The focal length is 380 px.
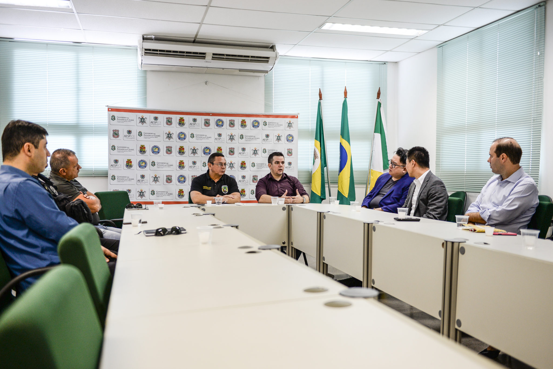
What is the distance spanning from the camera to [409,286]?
2.26m

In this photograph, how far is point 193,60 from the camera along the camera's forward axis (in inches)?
195

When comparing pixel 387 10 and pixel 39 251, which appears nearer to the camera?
pixel 39 251

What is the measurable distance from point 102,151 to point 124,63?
127 centimetres

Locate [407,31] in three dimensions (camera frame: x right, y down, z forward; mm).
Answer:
(1665, -1941, 4805)

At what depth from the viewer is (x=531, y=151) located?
13.1 feet

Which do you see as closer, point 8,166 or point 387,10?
point 8,166

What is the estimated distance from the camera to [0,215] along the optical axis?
1672 millimetres

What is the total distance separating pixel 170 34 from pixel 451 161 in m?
4.06

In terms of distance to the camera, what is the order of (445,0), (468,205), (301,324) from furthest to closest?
(468,205) → (445,0) → (301,324)

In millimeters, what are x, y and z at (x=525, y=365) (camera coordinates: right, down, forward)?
(1358, 987, 2064)

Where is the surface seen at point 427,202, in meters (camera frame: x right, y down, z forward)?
(1.34, 0.16, 3.37)

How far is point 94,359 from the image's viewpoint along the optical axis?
734 mm

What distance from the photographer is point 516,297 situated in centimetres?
158

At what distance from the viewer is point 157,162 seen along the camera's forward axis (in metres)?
5.21

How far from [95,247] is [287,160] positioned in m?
4.36

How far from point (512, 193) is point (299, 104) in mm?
3642

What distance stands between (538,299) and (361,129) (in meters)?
4.84

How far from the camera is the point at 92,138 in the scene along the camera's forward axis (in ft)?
17.1

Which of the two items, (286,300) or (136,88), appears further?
(136,88)

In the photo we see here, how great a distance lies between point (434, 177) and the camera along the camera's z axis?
11.1 feet

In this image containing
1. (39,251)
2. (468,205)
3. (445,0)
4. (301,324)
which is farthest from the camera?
(468,205)

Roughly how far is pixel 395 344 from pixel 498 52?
472 centimetres
